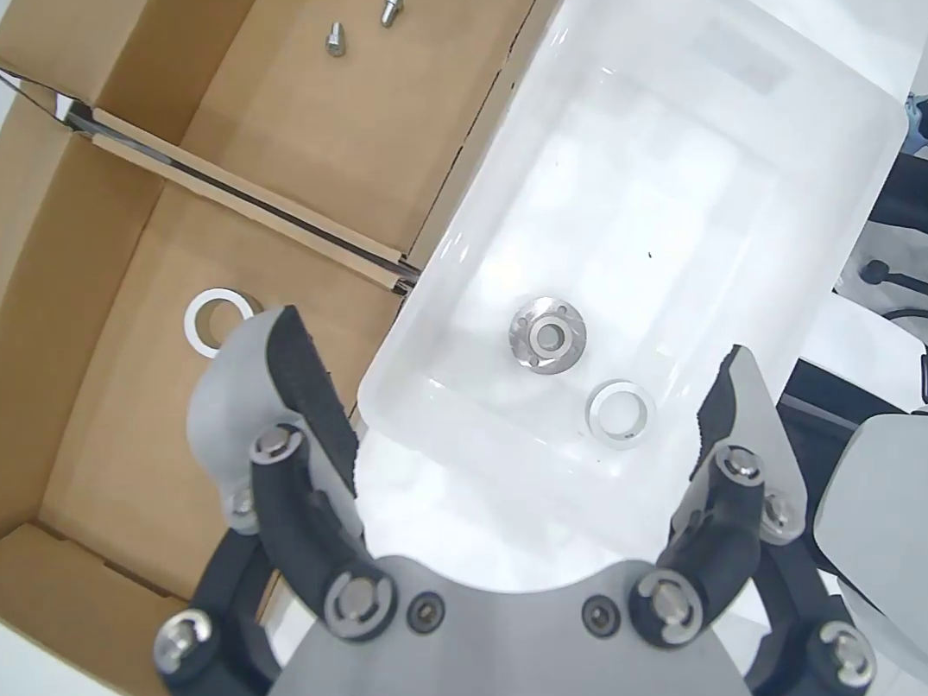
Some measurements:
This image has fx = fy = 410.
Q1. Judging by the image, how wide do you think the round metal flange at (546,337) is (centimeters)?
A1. I'd put it at 5.6 cm.

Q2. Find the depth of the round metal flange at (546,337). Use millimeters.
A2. It's roughly 297 mm from the lens.

